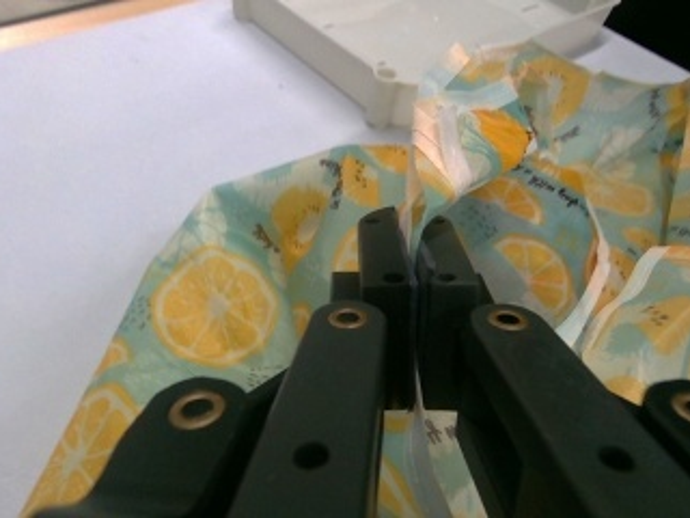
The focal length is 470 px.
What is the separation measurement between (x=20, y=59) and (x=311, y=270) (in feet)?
0.88

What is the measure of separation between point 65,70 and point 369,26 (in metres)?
0.24

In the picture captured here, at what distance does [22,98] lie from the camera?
0.981 ft

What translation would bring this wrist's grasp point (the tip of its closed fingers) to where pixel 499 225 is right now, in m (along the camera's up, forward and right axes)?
(0.015, 0.069, 0.044)

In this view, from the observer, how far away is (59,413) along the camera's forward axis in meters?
0.19

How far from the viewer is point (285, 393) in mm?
62

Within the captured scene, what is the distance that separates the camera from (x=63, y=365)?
0.20 meters

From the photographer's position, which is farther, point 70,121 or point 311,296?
point 70,121

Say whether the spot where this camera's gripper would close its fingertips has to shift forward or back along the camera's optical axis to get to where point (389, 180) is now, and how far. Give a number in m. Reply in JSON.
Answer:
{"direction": "forward", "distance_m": 0.089}

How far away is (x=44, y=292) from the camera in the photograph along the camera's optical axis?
22.2 centimetres

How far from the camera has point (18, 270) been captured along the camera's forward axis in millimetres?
227

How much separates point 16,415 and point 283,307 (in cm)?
11.1

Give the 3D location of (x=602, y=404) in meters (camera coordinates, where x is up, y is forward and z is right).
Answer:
(-0.018, 0.057, 0.033)

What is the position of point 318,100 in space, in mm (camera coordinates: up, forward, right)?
(114, 337, -19)

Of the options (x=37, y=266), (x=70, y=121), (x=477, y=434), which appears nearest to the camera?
(x=477, y=434)

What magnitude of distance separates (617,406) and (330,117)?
298 millimetres

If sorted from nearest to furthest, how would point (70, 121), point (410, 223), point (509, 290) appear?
1. point (410, 223)
2. point (509, 290)
3. point (70, 121)

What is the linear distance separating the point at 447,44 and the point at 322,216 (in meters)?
0.28

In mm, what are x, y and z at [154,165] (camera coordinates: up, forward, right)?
(55, 279, -111)

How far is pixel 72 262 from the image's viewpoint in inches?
9.19

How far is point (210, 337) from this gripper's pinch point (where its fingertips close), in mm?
111

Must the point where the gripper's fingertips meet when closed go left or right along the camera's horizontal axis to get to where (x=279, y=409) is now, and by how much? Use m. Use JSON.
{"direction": "left", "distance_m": 0.024}

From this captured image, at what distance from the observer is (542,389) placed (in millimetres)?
60

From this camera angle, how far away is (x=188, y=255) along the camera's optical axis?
0.21 m

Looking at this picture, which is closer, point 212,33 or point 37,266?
point 37,266

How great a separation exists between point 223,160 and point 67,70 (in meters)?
0.13

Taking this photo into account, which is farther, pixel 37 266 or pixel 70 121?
pixel 70 121
